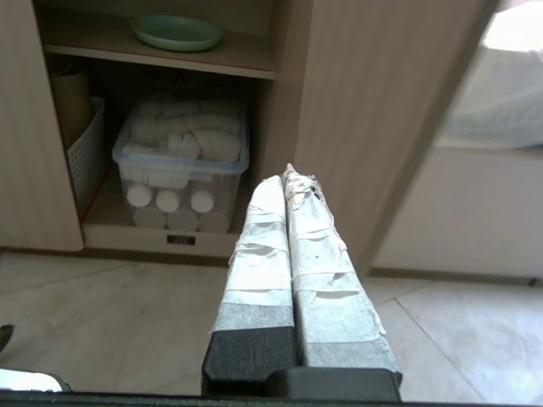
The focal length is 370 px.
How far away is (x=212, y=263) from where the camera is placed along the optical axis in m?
0.958

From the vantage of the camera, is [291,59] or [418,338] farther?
[418,338]

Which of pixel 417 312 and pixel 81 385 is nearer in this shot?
pixel 81 385

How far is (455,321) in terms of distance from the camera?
3.200ft

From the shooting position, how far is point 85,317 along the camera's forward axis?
2.587 feet

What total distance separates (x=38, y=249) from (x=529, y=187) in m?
1.218

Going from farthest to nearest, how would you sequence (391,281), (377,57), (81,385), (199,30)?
(391,281) > (199,30) > (81,385) > (377,57)

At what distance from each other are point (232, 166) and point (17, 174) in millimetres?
441

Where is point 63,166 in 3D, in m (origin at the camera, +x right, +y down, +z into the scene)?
(-0.417, -0.074, 0.708)

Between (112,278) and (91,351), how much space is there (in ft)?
0.626

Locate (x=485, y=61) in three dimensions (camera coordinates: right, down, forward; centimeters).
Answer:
(41.9, -27.8, 73.0)

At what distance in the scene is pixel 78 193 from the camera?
0.883 m

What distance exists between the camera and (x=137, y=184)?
0.830 m

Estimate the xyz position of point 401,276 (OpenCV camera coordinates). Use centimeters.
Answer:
(37.1, 20.7, 105.5)

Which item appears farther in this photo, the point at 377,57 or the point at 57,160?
the point at 57,160

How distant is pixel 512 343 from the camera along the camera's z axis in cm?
96.0

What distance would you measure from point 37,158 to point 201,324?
0.491 metres

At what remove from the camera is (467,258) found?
1.031 metres

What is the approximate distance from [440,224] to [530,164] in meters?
0.231

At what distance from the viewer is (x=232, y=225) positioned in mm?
932

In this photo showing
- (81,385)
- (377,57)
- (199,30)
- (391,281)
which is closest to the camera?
(377,57)

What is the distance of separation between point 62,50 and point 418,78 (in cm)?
64.6

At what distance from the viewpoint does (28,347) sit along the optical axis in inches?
28.19
